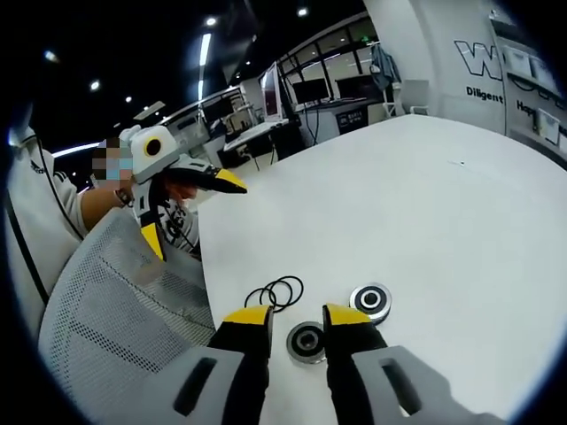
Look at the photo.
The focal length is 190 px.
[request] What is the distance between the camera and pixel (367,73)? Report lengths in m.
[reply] 2.368 m
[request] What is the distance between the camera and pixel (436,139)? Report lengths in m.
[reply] 0.445 m
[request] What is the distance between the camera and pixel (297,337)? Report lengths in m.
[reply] 0.147 m
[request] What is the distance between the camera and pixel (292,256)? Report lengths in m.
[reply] 0.261 m
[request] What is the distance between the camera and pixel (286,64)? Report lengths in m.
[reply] 3.706 m
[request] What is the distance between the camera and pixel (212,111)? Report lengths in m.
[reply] 2.918 m
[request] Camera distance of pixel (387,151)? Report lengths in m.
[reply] 0.451 m
